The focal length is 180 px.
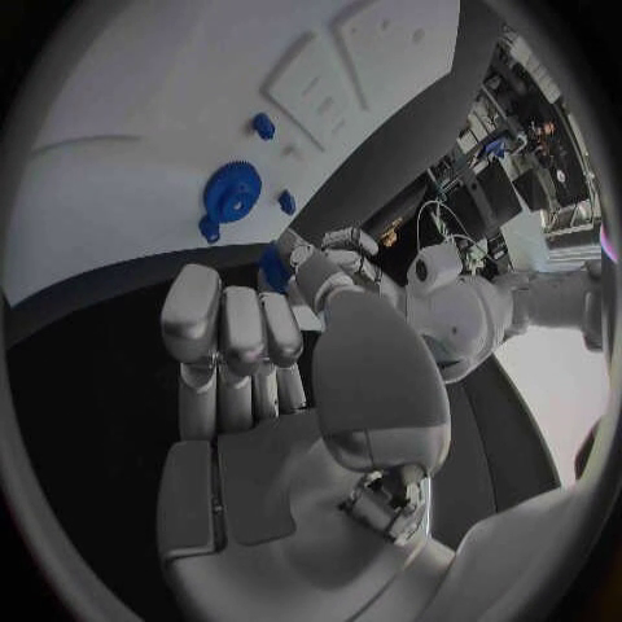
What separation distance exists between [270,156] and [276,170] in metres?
0.023

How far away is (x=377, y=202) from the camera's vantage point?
1.618ft

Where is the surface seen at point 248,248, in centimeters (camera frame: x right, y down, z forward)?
(-10.0, -8.5, 28.3)

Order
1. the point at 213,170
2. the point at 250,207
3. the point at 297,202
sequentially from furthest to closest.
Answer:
the point at 297,202 → the point at 250,207 → the point at 213,170

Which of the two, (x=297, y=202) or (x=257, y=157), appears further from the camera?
(x=297, y=202)

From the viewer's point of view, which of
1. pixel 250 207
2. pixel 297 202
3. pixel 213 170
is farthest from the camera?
pixel 297 202

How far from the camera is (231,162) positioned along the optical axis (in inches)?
4.99

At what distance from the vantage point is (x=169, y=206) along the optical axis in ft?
0.382

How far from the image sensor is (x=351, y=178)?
285mm

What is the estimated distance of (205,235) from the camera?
0.161m

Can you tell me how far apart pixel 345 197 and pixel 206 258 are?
11.43 inches

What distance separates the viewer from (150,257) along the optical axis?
0.144m

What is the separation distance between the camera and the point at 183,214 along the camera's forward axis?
135 mm

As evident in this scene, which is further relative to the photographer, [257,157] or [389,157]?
[389,157]

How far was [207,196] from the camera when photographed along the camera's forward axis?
130mm

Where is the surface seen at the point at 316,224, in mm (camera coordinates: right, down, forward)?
(24, -157, 383)

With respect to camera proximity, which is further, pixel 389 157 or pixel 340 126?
pixel 389 157

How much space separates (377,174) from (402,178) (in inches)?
6.55

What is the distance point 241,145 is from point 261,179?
3.8 centimetres

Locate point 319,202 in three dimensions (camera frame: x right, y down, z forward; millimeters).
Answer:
(25, -161, 304)

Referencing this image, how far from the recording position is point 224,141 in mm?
106

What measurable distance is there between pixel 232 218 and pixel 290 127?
0.092 meters

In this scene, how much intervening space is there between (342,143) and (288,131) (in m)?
0.089
